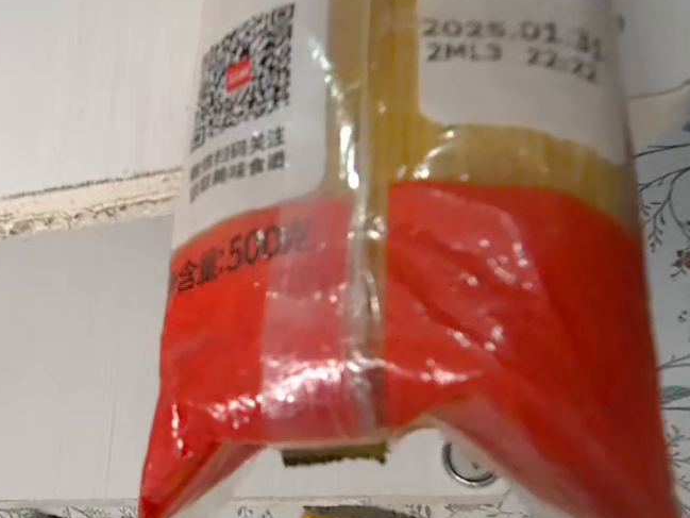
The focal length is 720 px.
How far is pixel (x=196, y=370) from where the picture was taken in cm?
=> 10.9 cm
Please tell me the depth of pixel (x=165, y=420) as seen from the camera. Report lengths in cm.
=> 11.2 cm
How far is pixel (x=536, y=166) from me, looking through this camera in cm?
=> 11.4 cm
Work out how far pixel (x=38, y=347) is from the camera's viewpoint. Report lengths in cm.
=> 46.0 cm
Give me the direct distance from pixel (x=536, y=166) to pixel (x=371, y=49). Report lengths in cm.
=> 3.3 cm
